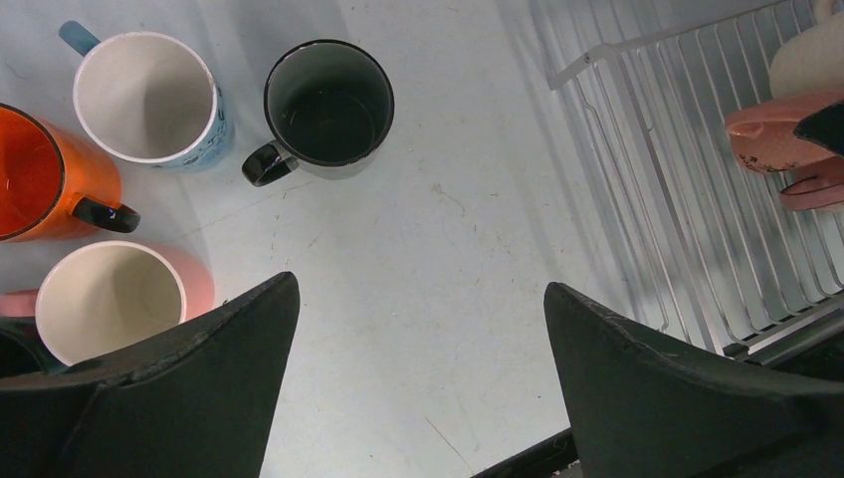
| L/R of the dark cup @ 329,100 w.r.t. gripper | left |
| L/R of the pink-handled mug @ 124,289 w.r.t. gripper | left |
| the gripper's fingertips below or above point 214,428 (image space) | above |
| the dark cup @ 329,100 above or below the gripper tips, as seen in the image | above |
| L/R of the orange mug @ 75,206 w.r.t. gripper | left |
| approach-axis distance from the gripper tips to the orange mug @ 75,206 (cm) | 11 |
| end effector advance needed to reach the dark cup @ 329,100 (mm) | 255 |
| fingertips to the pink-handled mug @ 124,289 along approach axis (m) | 0.10 |
